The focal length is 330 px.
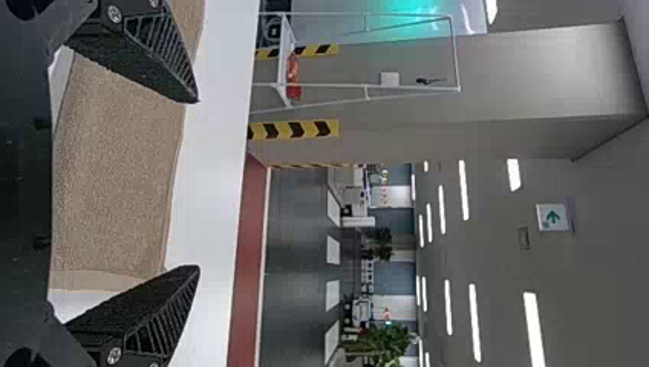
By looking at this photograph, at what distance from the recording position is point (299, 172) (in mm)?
4540

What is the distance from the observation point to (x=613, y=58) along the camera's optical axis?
6.904 feet

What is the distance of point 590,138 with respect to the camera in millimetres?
2336

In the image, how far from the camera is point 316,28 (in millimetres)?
2520

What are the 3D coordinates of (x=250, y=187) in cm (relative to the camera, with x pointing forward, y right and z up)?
(285.1, -67.9, -4.5)

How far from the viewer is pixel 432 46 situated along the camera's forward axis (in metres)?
2.335

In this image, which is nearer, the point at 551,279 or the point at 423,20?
the point at 423,20

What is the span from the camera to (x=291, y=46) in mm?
2304

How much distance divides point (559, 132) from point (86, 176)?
106.04 inches

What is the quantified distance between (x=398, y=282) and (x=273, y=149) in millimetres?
11810

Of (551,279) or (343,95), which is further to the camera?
(551,279)

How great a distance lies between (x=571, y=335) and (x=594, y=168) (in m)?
1.455

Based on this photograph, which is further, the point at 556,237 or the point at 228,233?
the point at 556,237

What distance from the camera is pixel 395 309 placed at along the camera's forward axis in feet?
42.568

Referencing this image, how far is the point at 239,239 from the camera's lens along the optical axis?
2.615 m

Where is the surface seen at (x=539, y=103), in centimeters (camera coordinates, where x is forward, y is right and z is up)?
(211.5, 134.8, 50.7)

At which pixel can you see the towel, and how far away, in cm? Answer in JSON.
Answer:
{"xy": [123, 168], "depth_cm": 34.7}

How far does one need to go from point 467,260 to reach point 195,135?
6530 mm
